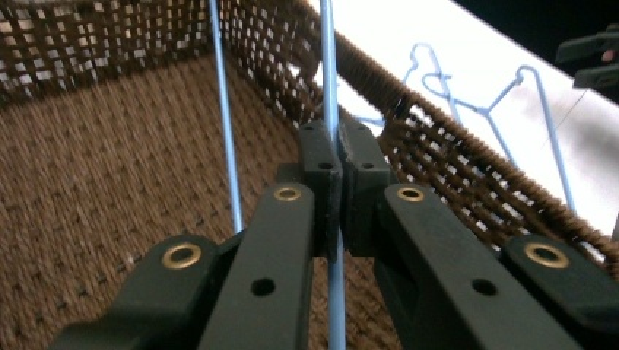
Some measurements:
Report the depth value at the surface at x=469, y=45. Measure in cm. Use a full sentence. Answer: The range from the camera to the surface at x=469, y=45 is 54.7 cm.
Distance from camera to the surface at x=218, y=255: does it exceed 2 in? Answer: Yes
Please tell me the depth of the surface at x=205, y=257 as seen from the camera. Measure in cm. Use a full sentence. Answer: From the lens, the surface at x=205, y=257 is about 6.3 cm away.
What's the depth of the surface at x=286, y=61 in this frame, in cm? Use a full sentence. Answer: The range from the camera to the surface at x=286, y=61 is 28.0 cm.
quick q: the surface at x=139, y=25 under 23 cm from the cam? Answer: No
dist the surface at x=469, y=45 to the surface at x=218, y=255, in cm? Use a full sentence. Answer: Between the surface at x=469, y=45 and the surface at x=218, y=255, the distance is 61.6 cm.
